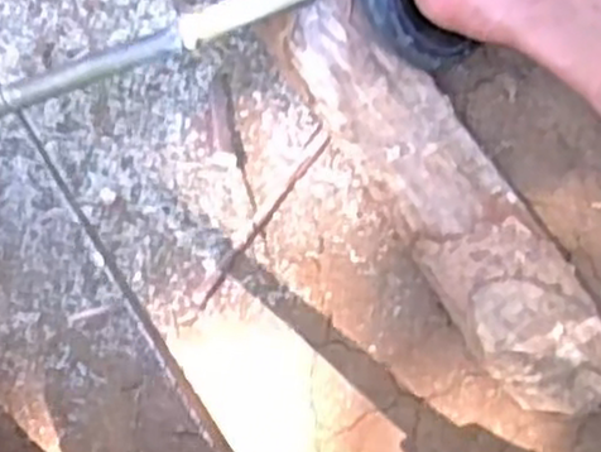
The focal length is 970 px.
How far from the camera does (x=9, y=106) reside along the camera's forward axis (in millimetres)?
465

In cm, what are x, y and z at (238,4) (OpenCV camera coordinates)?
(-3.1, -11.1, 48.4)

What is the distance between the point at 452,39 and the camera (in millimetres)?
503

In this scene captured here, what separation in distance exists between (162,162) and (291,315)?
0.116 meters

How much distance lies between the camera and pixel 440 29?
19.50 inches

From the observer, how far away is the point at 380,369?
575mm

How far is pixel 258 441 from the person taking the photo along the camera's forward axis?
1.858ft

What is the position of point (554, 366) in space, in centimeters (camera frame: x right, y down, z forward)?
(14.2, 7.9, 54.1)

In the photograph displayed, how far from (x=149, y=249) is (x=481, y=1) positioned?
8.95 inches

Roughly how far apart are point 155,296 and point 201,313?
0.028m

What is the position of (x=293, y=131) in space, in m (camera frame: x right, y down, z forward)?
(-0.004, -0.055, 0.566)

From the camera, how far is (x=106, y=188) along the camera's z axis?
0.547 metres

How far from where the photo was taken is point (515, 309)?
52.8 cm

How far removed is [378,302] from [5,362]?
0.218m

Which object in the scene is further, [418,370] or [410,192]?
[418,370]

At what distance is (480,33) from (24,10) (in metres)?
0.256

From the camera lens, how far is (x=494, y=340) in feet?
1.749

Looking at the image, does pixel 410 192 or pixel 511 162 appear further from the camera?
pixel 511 162

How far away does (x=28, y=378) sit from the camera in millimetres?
542

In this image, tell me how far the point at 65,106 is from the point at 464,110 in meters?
0.233
